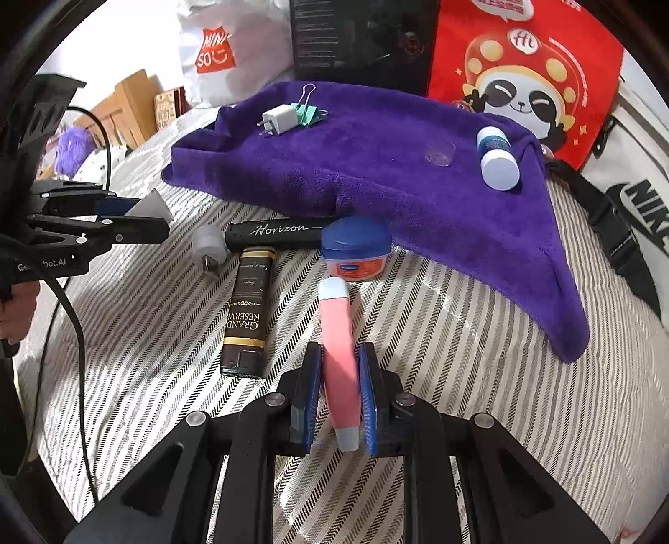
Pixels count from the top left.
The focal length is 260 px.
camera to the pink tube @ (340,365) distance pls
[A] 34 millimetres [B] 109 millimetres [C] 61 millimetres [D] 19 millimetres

[B] 109 millimetres

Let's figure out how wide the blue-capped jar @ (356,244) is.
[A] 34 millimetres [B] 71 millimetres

[A] 34 millimetres

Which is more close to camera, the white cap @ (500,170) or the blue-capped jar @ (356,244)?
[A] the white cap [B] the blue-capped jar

[B] the blue-capped jar

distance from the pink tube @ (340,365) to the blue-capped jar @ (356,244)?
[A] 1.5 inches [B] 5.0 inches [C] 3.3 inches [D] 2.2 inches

[D] 2.2 inches

